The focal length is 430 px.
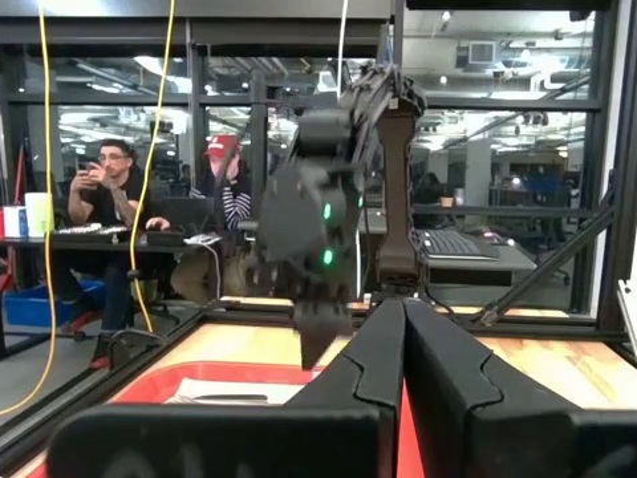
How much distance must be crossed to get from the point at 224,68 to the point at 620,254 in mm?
3330

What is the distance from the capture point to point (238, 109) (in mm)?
3502

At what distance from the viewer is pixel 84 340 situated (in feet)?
11.05

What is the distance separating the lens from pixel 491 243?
1.35 m

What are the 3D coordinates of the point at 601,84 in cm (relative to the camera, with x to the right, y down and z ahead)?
(218.2, -119.4, 311.5)

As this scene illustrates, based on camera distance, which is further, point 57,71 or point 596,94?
point 57,71

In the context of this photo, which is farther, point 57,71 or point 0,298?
point 57,71

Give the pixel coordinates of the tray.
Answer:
[410,445]

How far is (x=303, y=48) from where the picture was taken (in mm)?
2915

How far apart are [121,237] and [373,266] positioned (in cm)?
211.0

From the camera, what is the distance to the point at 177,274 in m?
2.96

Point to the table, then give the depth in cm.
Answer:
[76, 240], 244.4 cm

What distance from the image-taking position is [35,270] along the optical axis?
3.47 metres

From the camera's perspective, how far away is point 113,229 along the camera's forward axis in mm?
2612

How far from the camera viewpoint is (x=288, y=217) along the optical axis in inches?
14.57

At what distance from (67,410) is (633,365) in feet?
2.53

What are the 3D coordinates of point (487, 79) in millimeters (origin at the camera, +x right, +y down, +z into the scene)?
(1400, -1322, 3439)

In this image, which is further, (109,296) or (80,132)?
(80,132)

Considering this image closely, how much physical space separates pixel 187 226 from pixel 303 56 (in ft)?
4.53
